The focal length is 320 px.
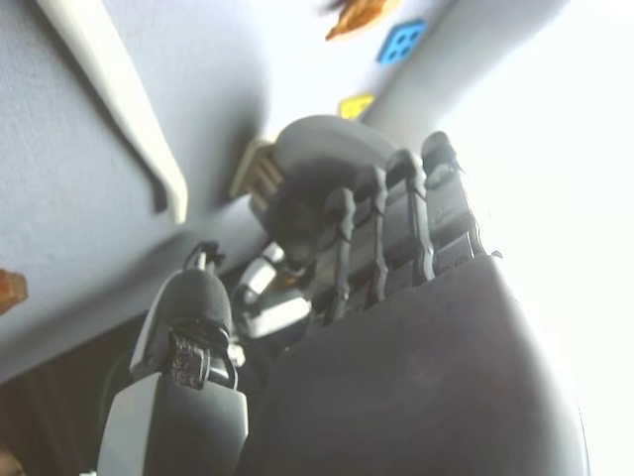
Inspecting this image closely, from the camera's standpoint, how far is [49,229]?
0.29m

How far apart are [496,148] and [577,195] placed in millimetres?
127

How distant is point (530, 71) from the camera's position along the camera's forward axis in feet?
1.20

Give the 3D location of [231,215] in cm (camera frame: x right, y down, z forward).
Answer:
(-17.4, -6.1, 52.6)

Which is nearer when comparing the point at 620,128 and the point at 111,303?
the point at 620,128

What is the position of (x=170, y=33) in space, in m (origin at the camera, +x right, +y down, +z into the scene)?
(-0.103, -0.134, 0.197)

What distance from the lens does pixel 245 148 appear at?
0.37 metres

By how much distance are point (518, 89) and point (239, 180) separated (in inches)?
14.09

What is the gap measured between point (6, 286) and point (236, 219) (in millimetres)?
308

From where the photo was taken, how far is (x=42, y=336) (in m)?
0.49

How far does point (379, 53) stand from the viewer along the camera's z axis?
0.36 m

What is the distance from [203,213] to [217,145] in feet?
0.50

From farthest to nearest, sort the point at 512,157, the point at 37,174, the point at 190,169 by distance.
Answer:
the point at 512,157
the point at 190,169
the point at 37,174

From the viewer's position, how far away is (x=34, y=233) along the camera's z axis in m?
0.28

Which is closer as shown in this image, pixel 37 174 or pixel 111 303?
pixel 37 174

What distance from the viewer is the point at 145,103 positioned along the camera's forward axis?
8.66 inches

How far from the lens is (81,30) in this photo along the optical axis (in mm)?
162

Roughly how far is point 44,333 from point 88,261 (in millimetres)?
214

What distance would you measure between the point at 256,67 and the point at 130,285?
42.4 centimetres

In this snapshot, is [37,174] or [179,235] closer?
[37,174]

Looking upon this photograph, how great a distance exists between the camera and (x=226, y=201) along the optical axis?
46.8 centimetres

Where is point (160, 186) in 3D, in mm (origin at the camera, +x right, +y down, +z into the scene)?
(-186, -69, 340)

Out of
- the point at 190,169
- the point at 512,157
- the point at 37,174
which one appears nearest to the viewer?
the point at 37,174
